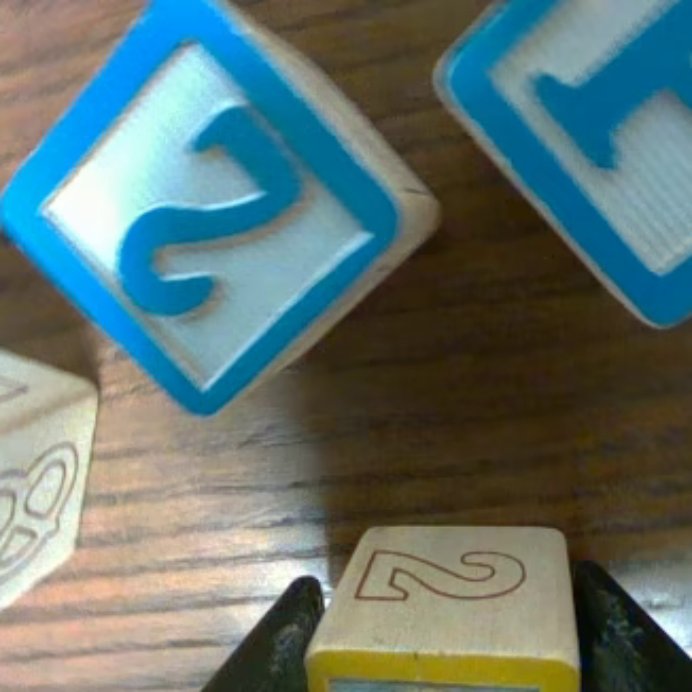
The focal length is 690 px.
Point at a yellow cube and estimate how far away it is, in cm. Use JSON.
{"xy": [444, 646], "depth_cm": 7.6}
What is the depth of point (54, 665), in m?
0.115
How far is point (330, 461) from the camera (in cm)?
10.0
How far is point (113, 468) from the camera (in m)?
0.105
